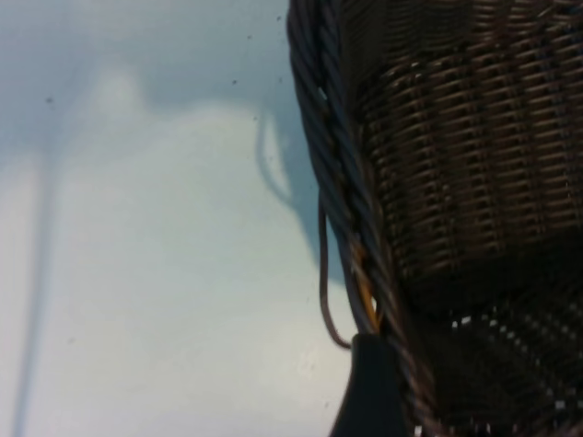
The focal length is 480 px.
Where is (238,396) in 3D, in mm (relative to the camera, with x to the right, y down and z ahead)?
(-28, 94, 257)

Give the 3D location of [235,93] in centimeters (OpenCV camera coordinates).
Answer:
(-2.9, -6.4, 24.3)

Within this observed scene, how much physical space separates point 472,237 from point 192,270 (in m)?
0.15

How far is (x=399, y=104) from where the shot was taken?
0.851 ft

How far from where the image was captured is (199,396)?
0.26 m

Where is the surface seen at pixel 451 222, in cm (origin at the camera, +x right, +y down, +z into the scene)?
(8.8, 0.2, 26.5)

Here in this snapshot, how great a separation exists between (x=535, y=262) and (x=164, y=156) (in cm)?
21.1

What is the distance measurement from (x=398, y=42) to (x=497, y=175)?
0.299 feet

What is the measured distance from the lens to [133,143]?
0.24 metres

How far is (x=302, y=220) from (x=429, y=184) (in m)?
0.07

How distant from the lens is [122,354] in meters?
0.25

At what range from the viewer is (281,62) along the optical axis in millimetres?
245

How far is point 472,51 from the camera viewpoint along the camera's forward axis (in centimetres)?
26.0

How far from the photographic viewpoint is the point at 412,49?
0.26m

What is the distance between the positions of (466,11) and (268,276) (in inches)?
6.87

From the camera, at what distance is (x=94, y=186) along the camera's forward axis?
9.41 inches

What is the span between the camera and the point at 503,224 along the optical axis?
0.881 ft

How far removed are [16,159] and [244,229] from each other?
11.5 centimetres
